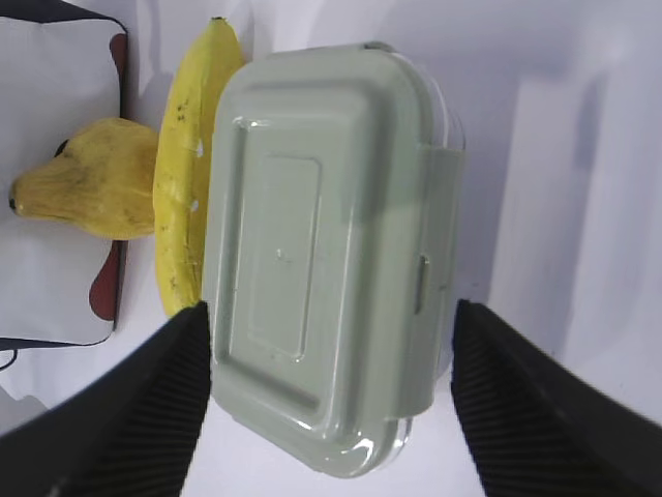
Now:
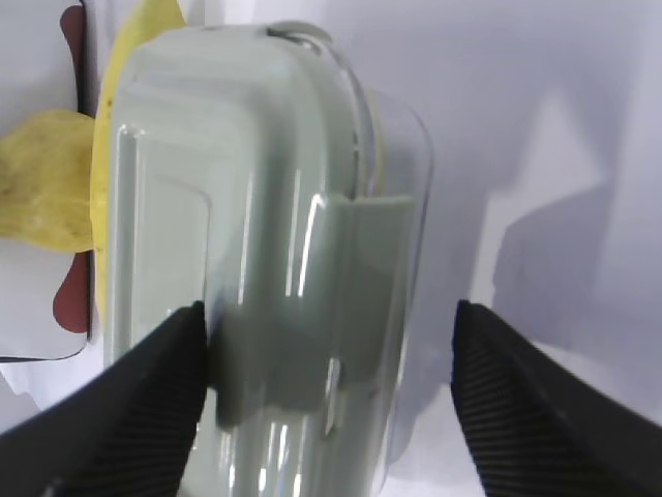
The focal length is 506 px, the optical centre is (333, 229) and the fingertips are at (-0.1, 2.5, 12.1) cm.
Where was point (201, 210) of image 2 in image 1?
[312, 172]
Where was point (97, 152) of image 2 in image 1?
[163, 149]
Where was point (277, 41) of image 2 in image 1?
[376, 51]
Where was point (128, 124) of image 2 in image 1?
[244, 116]
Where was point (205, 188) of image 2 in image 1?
[316, 157]
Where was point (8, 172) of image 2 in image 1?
[80, 166]
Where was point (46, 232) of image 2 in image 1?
[105, 218]
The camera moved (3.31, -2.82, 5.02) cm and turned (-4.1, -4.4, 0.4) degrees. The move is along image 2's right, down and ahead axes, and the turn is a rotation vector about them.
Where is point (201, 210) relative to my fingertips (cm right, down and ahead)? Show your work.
Same point in image 1: (312, 172)
Lens distortion: small
Corrected for the turn = (312, 172) rotated by (4.1, 4.4, -0.4) degrees = (350, 135)
Disparity in x = 350 - 201 = 149 px
Pixels from centre = 350 - 333 = 17 px
Depth = (focal length * move right - pixels from centre * move ahead) / disparity = (506 * 3.31 - 17 * 5.02) / 149 = (1674.86 - 85.34) / 149 = 1589.52 / 149 = 10.7 cm
Right of the camera = (x - centre x) * depth / focal length = (201 - 333) * 10.7 / 506 = -2.8 cm
Down from the camera = (y - centre y) * depth / focal length = (210 - 229) * 10.7 / 506 = -0.4 cm
Offset = (right, down, depth) - fingertips = (-2.8, -0.4, 10.7) - (-0.1, 2.5, 12.1) = (-2.7, -2.9, -1.4) cm
Would closing now pinch that exact spot? no
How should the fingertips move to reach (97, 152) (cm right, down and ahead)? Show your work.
Same point in image 1: (163, 149)
Lens distortion: small
Corrected for the turn = (163, 149) rotated by (4.1, 4.4, -0.4) degrees = (203, 115)
Disparity in x = 203 - 97 = 106 px
Pixels from centre = 203 - 333 = -130 px
Depth = (focal length * move right - pixels from centre * move ahead) / disparity = (506 * 3.31 - (-130) * 5.02) / 106 = (1674.86 - (-652.6)) / 106 = 2327.46 / 106 = 22.0 cm
Right of the camera = (x - centre x) * depth / focal length = (97 - 333) * 22.0 / 506 = -10.3 cm
Down from the camera = (y - centre y) * depth / focal length = (152 - 229) * 22.0 / 506 = -3.3 cm
Offset = (right, down, depth) - fingertips = (-10.3, -3.3, 22.0) - (-0.1, 2.5, 12.1) = (-10.2, -5.8, 9.9) cm
Would closing now pinch that exact spot? no
